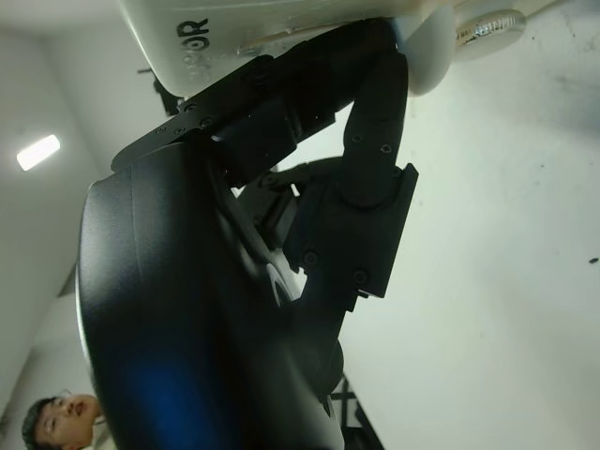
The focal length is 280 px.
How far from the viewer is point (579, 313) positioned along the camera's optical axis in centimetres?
11.9

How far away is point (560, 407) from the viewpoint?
138mm

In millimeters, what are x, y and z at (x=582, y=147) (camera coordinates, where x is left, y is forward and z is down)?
(-108, 101, -26)

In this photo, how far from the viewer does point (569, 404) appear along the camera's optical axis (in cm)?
13.3

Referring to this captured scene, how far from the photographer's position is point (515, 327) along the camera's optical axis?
0.149 m

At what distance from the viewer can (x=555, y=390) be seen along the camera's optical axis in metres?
0.138

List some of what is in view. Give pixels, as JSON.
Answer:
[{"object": "white lever knob", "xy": [427, 52]}]

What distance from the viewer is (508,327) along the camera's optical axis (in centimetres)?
15.2

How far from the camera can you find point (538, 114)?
0.110 meters

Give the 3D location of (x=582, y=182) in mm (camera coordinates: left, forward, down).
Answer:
(-112, 105, -14)

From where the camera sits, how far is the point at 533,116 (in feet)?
0.364
